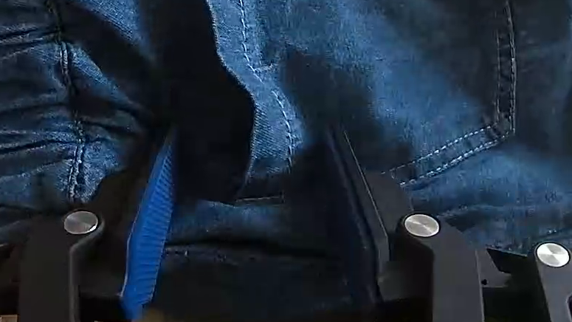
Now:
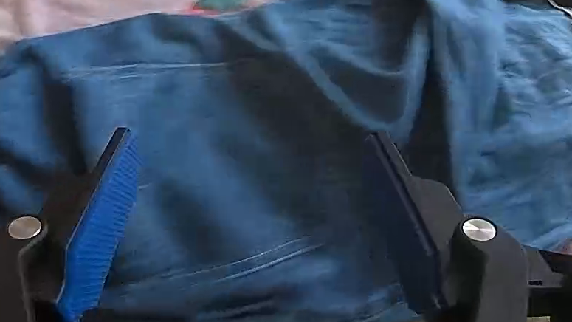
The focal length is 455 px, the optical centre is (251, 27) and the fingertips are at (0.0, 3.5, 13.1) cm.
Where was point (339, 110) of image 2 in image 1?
out of view
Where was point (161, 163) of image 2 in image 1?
[300, 24]
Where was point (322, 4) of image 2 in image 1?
out of view
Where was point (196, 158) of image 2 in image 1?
[346, 18]
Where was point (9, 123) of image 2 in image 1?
out of view
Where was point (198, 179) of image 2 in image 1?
[351, 47]
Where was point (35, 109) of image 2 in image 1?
out of view
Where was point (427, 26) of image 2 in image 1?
out of view
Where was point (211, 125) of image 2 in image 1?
out of view
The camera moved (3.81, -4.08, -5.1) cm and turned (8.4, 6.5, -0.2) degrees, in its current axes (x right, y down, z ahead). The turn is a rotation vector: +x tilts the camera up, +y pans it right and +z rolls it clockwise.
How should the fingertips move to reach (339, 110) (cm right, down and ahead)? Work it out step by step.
Same point in image 1: out of view, so can't triangulate
Estimated depth ~ 21.3 cm
Right of the camera = (x - centre x) * depth / focal length = (339 - 251) * 21.3 / 455 = 4.1 cm
Down from the camera = (y - centre y) * depth / focal length = (110 - 27) * 21.3 / 455 = 3.9 cm
Offset = (right, down, depth) - fingertips = (4.1, 3.9, 21.3) - (0.0, 3.5, 13.1) = (4.1, 0.4, 8.2) cm
Between the fingers? no
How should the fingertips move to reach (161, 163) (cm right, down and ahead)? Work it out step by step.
Same point in image 1: (300, 24)
Lens distortion: small
Without the rotation = (300, 24) rotated by (-8.4, -6.5, 0.2) degrees = (248, 91)
Parallax in x = 248 - 161 = 87 px
Pixels from centre = 248 - 251 = -3 px
Depth = (focal length * move right - pixels from centre * move ahead) / parallax = (455 * 3.81 - (-3) * (-5.1)) / 87 = (1733.55 - 15.3) / 87 = 1718.25 / 87 = 19.8 cm
Right of the camera ~ -4.1 cm
Down from the camera ~ 6.2 cm
Offset = (right, down, depth) - fingertips = (-4.1, 6.2, 19.8) - (0.0, 3.5, 13.1) = (-4.1, 2.7, 6.7) cm
Between the fingers? no
